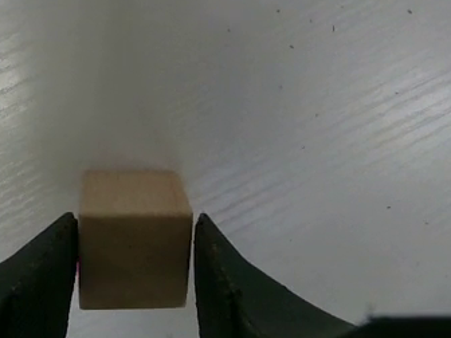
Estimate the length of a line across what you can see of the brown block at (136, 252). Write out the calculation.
True size ≈ 3.9 cm
Edges: (136, 172), (136, 307)
Size in pixels = 307 − 172 = 135 px
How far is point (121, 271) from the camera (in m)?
0.14
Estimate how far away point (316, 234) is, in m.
0.17
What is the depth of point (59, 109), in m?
0.15
